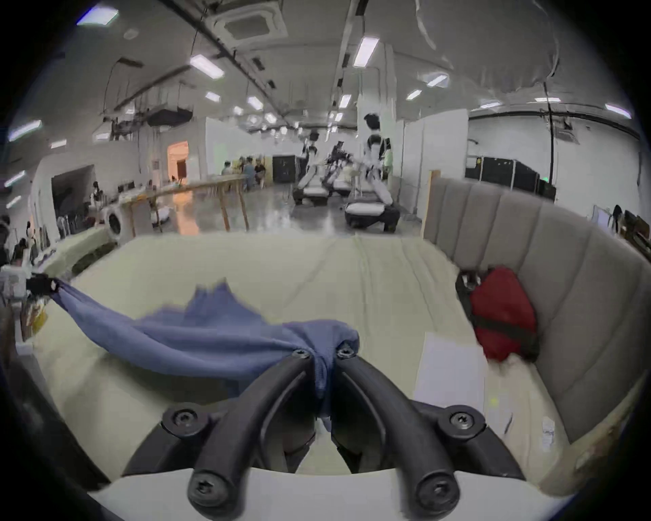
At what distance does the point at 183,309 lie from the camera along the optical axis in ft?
1.38

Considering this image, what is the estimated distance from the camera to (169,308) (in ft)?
1.34

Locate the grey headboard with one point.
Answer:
[550,252]

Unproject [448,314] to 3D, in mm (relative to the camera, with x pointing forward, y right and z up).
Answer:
(425, 322, -140)

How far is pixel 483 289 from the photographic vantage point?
1.264 feet

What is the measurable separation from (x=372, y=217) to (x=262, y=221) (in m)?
1.71

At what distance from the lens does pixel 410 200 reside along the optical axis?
3.13m

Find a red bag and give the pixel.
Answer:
[500, 313]

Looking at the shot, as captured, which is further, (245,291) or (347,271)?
(347,271)

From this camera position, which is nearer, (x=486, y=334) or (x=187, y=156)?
(x=486, y=334)

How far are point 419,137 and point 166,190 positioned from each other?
367.0cm

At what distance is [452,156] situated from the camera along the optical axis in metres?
1.89

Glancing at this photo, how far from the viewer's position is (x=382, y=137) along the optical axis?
1865mm

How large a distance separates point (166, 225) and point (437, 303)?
4451 mm

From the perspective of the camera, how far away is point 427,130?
2.27 meters

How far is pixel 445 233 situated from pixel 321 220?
7.591 ft

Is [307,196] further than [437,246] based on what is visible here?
Yes

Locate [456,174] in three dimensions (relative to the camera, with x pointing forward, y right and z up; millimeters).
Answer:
(1893, 1637, 1087)

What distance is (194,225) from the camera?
9.768ft
